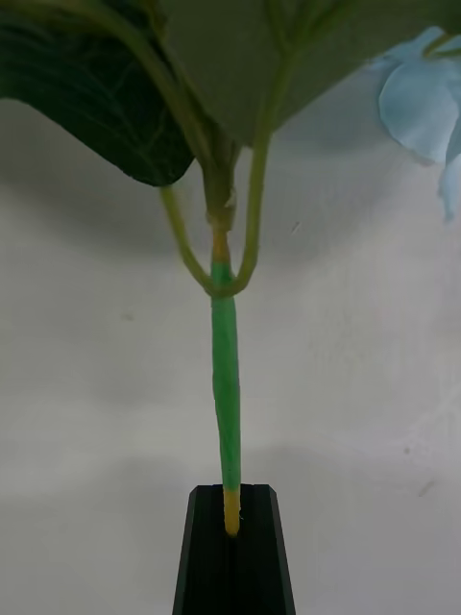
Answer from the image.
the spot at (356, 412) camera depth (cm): 13.9
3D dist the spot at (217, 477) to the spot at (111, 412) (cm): 4.7
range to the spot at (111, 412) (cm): 13.0
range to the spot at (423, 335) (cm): 13.3
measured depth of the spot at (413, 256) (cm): 12.5
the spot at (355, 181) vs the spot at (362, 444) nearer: spot at (355, 181)
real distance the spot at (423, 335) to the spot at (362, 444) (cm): 4.7
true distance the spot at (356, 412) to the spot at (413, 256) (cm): 6.0
